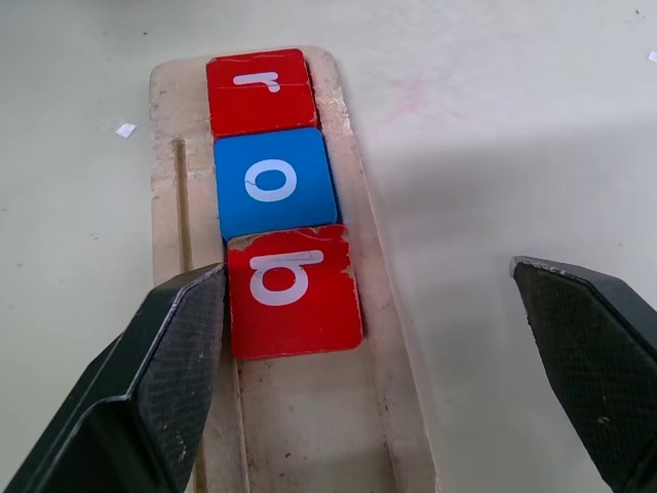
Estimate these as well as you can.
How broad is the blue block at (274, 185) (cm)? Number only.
3.0

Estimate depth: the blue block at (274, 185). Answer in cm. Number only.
10.8

